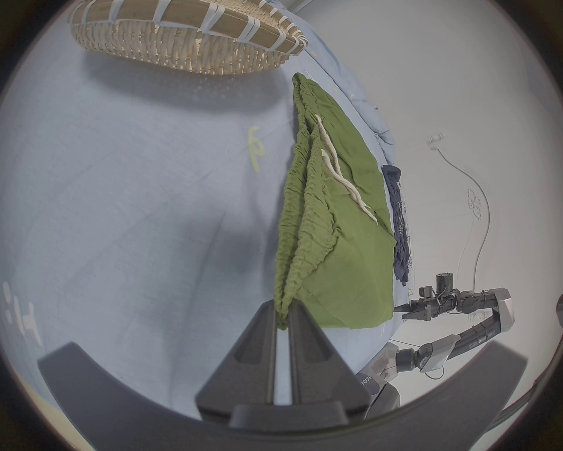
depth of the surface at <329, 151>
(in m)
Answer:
0.177 m
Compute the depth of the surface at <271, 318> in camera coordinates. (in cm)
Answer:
7.3 cm
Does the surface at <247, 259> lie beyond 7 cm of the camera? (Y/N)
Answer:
Y
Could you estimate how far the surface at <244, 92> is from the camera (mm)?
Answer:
137 mm
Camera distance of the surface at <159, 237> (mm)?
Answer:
77 mm
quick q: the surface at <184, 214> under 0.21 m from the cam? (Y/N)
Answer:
Y
